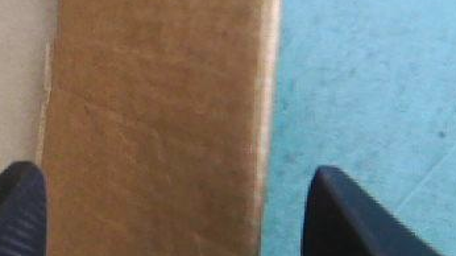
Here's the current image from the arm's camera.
end effector lateral offset to the box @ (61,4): Left by 34 mm.
depth reading for the box: 199 mm.
